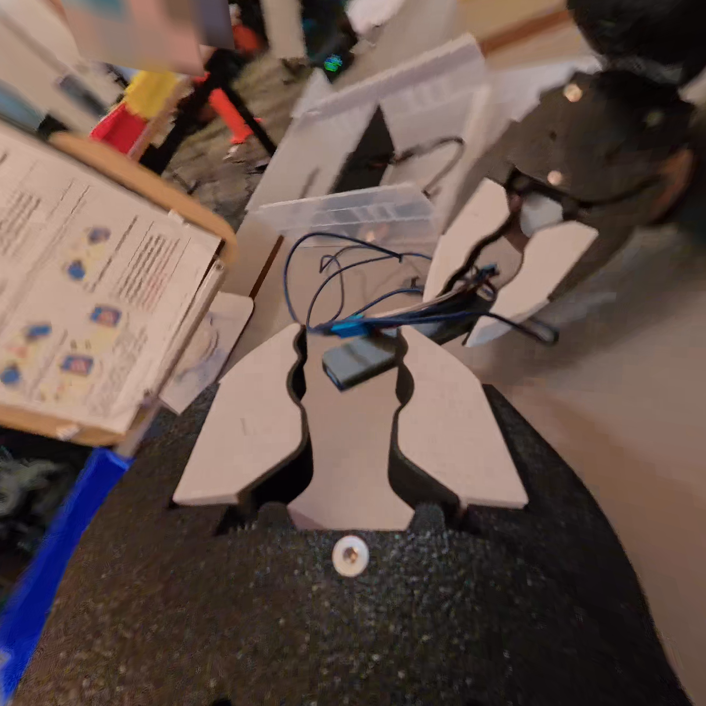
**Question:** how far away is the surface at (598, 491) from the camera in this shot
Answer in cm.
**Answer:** approximately 21.3 cm

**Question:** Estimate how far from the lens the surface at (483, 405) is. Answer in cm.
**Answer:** approximately 8.4 cm

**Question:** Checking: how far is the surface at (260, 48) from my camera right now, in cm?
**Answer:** approximately 410.0 cm

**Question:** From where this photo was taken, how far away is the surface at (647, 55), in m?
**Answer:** approximately 0.109 m

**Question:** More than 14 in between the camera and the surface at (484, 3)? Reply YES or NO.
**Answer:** YES

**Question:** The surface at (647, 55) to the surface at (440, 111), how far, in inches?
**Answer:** approximately 14.7 in

